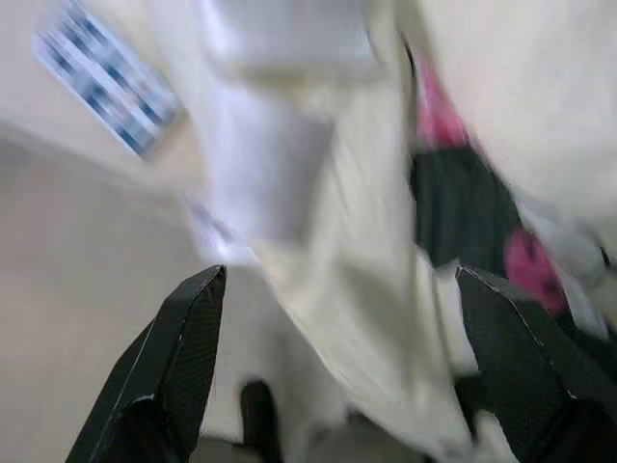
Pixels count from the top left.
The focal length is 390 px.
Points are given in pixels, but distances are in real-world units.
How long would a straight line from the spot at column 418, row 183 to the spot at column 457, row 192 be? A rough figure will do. ~18 millimetres.
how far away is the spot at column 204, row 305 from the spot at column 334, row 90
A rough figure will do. ~96 millimetres.
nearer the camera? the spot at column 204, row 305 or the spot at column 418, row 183 The spot at column 204, row 305.
